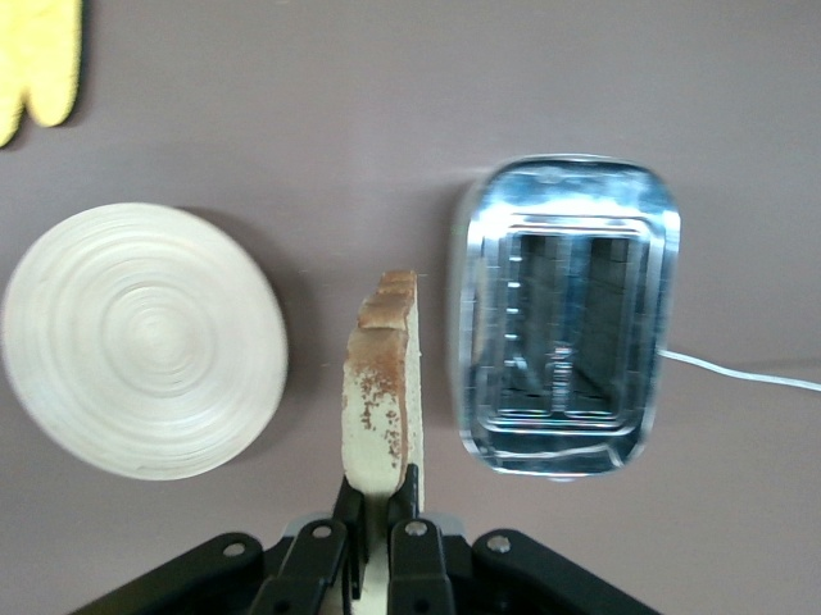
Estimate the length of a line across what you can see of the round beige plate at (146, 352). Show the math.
True span ≈ 30.1 cm
Edge pixels: (144, 204), (144, 478)
Span in the image = 478 − 204 = 274 px
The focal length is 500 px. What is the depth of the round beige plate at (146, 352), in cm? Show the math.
Distance = focal length × true span ÷ span in the image = 500 × 30.1 ÷ 274 = 54.9 cm
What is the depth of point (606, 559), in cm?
60.6
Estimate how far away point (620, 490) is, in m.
0.59
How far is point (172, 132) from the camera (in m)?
0.52
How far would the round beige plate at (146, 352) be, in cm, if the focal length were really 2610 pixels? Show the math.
Distance = focal length × true span ÷ span in the image = 2610 × 30.1 ÷ 274 = 286.7 cm
